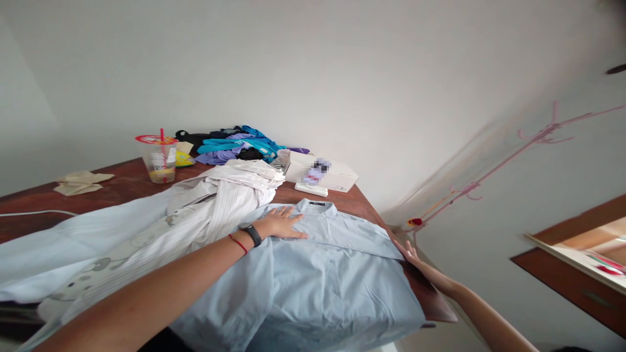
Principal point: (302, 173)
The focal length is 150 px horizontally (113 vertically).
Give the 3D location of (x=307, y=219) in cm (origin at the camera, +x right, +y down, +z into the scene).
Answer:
(1.5, 19.4, 48.4)

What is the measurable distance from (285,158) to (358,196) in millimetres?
460

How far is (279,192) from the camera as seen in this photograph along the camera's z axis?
61.2cm

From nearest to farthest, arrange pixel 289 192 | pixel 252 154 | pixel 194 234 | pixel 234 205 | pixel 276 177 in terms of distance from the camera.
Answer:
pixel 194 234
pixel 234 205
pixel 276 177
pixel 289 192
pixel 252 154

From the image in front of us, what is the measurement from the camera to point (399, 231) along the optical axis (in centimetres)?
174.0

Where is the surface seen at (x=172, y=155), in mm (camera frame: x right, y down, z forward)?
(-386, -71, 444)

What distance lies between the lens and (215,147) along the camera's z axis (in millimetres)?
697

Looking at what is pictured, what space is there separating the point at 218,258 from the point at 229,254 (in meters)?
0.018

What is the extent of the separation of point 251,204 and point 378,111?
1.148 metres

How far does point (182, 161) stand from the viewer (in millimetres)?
587

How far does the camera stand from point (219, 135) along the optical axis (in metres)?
0.822

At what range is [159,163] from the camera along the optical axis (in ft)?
1.430

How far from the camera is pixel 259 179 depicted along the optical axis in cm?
50.3

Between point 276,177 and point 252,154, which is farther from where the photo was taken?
point 252,154

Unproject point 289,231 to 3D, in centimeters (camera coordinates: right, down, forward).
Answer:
(-3.4, 19.3, 38.2)

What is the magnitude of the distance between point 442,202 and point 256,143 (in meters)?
1.550

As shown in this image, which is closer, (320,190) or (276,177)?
(276,177)

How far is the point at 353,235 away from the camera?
1.569ft

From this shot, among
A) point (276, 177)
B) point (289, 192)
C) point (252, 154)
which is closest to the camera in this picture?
point (276, 177)

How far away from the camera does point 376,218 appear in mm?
625

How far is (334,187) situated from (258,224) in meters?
0.484

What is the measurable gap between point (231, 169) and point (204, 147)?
12.80 inches

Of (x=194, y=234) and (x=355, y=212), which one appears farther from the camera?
(x=355, y=212)
